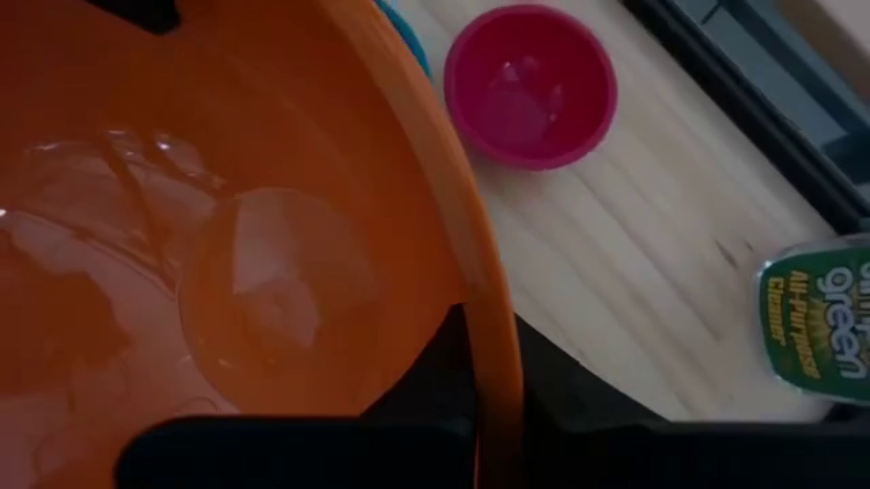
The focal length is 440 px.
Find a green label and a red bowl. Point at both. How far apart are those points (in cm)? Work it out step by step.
Green label: pixel (813, 284), depth: about 28.0 cm
Red bowl: pixel (530, 79), depth: about 32.7 cm
Difference across the image: about 22.7 cm
Depth difference = 32.7 - 28.0 = 4.7 cm
Straight-line distance = sqrt(difference across the image^2 + depth difference^2) = sqrt(22.7^2 + 4.7^2) = 23.2 cm
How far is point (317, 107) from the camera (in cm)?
12.8
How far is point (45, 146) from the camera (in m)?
0.141
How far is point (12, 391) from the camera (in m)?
0.137
